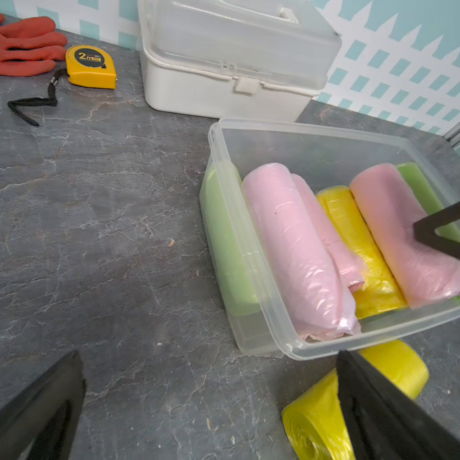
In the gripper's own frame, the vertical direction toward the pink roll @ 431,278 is down.
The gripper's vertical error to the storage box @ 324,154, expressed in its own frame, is 16 millimeters up.
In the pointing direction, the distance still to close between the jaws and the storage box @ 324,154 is 255 millimeters.
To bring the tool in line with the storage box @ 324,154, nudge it right.
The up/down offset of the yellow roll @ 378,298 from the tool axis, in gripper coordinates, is 84 millimeters down.
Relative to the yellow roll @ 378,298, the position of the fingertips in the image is lower.
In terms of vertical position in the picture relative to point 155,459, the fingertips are further up.
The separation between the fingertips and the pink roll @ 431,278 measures 235 millimeters.
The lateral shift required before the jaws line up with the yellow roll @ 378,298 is 165 millimeters to the right.
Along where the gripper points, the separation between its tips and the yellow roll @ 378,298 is 128 millimeters.
